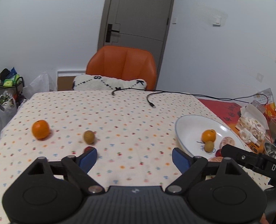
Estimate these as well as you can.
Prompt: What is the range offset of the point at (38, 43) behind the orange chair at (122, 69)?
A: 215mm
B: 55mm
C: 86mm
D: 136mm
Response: A

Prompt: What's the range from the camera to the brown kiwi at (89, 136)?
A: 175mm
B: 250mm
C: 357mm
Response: B

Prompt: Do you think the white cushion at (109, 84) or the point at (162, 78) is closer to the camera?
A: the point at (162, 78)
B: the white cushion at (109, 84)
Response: B

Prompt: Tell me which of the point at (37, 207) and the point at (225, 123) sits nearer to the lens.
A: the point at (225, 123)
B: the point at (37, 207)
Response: B

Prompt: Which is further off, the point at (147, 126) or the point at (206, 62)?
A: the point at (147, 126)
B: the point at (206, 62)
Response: B

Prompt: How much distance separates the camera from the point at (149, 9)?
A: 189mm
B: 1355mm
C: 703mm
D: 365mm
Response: B

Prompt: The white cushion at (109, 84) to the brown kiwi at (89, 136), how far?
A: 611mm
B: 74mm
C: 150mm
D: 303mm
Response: A

